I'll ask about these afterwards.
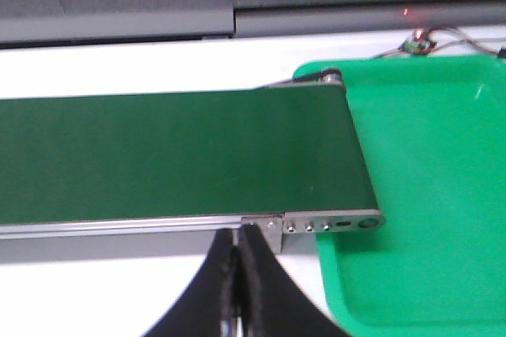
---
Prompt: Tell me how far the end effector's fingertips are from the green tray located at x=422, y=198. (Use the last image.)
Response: around 34.4 cm

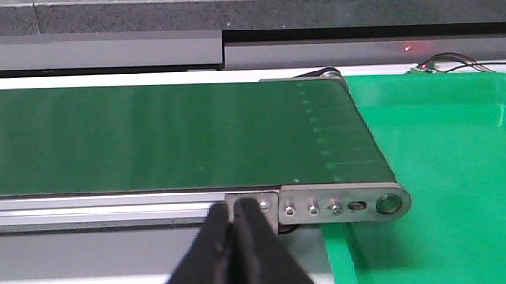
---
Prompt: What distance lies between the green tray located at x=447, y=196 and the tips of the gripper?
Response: around 31.4 cm

